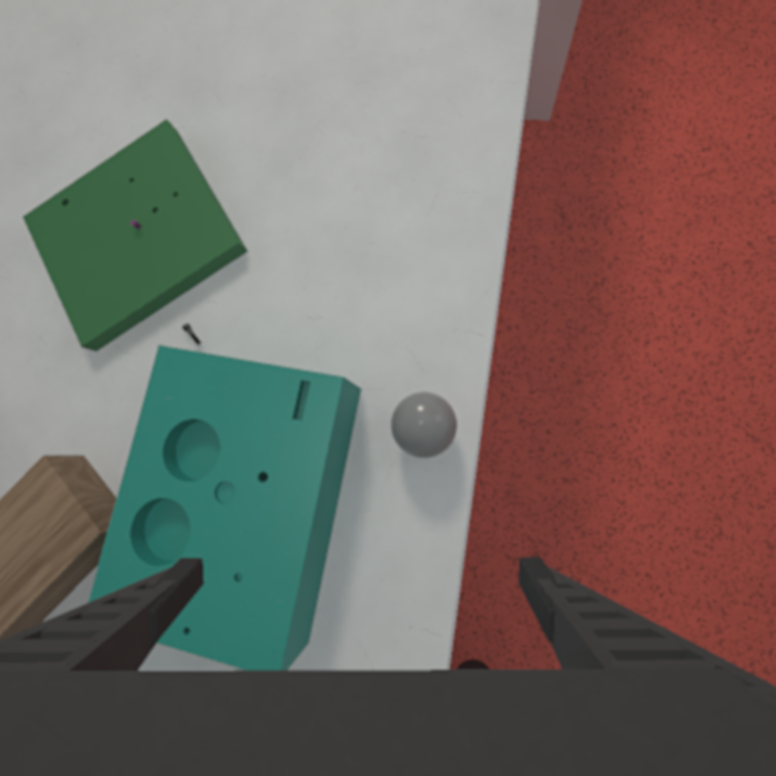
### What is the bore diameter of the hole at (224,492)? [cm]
1.4 centimetres

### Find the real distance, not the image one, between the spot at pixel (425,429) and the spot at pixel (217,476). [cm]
13.0 centimetres

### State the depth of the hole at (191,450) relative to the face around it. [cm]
1.2 centimetres

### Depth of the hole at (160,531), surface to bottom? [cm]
1.2 centimetres

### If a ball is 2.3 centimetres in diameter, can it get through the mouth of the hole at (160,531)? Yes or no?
yes

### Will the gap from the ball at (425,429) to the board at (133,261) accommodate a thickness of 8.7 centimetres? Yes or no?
yes

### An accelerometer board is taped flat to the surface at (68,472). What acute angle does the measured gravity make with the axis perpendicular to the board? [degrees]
89°

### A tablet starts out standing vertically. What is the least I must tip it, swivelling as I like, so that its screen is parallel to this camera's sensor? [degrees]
77°

